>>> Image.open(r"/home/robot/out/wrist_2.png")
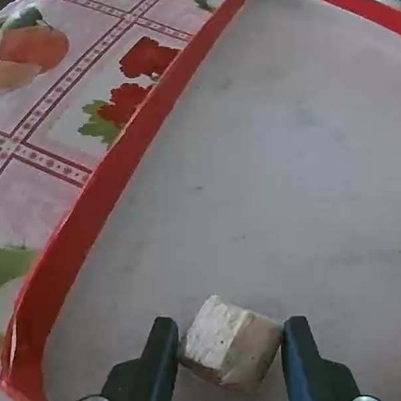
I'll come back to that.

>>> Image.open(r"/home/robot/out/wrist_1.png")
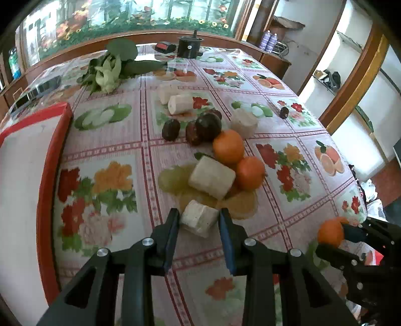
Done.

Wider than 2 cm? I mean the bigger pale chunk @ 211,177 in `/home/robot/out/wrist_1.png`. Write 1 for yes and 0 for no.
1
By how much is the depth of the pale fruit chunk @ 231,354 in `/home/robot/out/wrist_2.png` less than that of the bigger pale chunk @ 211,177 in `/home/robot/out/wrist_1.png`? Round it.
2 cm.
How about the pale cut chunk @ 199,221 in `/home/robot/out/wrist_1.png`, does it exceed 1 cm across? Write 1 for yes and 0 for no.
1
